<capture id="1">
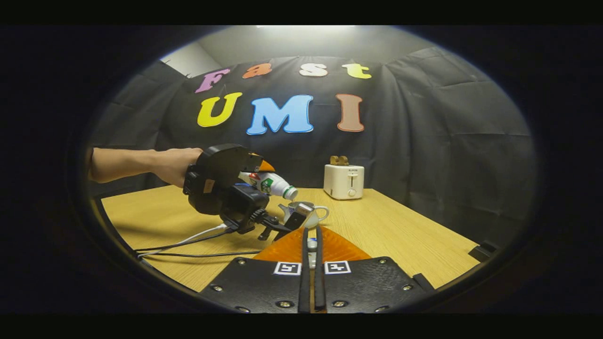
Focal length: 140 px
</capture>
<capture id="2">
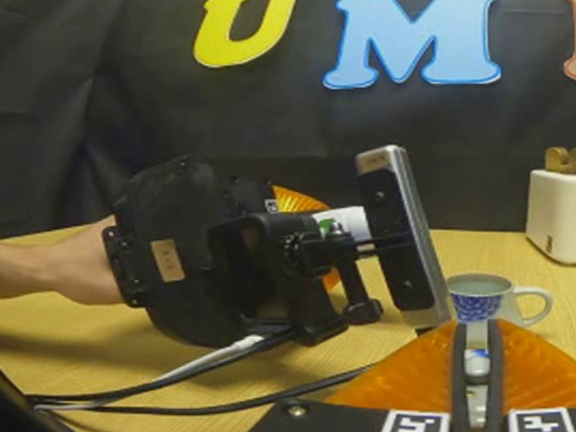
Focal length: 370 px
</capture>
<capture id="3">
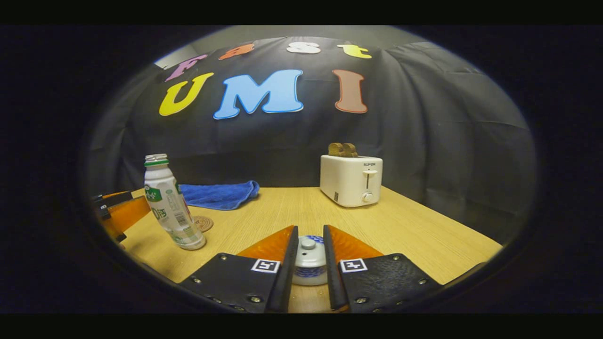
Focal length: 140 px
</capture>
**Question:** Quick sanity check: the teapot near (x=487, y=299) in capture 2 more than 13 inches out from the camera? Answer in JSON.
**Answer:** {"result": false}

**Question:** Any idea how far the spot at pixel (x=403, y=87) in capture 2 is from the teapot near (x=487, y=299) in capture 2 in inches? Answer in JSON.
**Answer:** {"result_in": 21.3}

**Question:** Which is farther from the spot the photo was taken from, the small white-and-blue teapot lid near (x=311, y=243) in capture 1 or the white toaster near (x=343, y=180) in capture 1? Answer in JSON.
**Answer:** {"result": "white toaster"}

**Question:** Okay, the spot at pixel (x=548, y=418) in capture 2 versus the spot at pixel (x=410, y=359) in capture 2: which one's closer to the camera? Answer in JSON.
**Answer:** {"result": "spot at pixel (x=548, y=418) in capture 2"}

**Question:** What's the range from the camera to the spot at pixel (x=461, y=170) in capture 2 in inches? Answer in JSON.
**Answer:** {"result_in": 25.2}

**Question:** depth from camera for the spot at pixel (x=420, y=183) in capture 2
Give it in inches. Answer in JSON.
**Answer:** {"result_in": 26.8}

